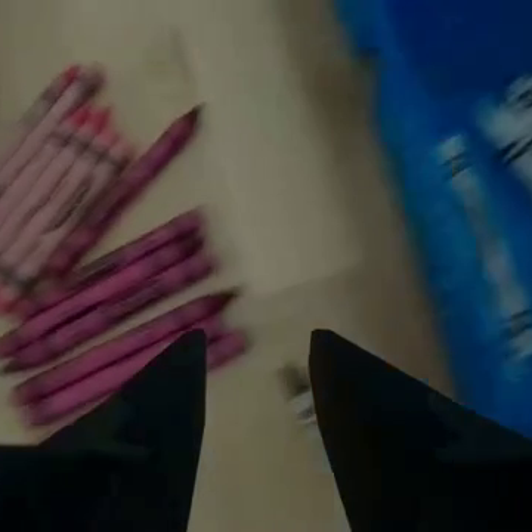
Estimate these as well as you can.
[INFO] left/right shift for the magenta crayon at x=183, y=274: left: 23mm
[INFO] fingertip approach distance the pink-red crayon at x=164, y=327: 61mm
[INFO] left/right shift for the pink-red crayon at x=164, y=327: left: 30mm
[INFO] tool tip to the magenta crayon at x=183, y=274 along axis: 72mm
